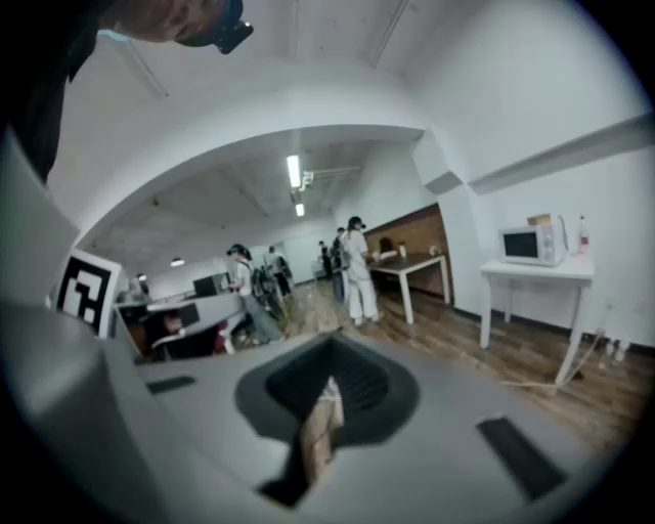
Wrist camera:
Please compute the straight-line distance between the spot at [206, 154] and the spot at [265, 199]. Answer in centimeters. approx 429.2 cm
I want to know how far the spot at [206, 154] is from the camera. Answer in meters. Around 0.883 m.
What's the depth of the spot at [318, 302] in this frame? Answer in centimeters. Estimated at 373.8 cm.
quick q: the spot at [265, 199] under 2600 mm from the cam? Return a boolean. false
